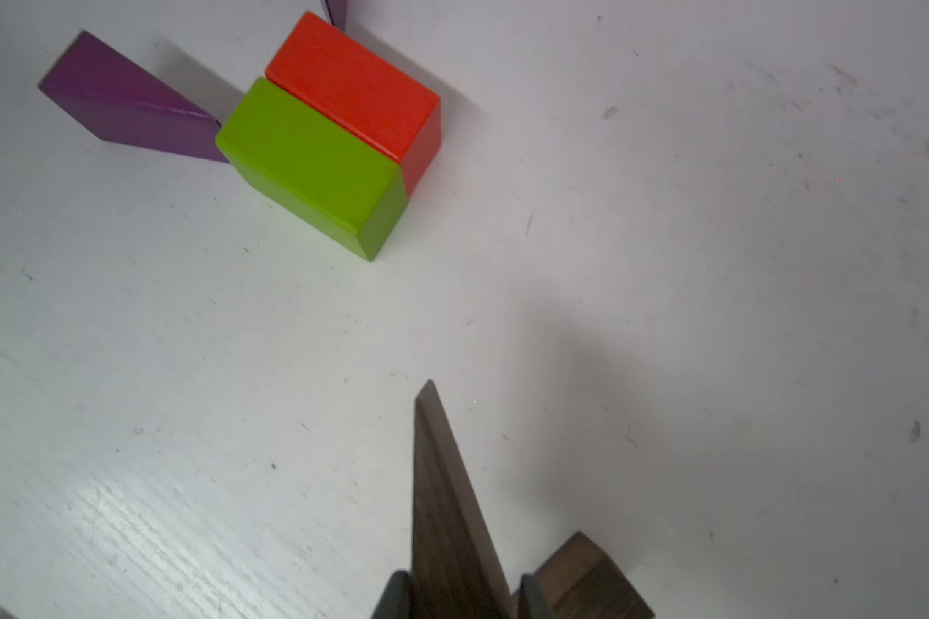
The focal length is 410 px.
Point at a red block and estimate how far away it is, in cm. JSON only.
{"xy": [326, 69], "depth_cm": 14.9}
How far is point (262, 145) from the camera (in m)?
0.145
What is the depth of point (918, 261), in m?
0.188
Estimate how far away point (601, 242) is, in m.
0.180
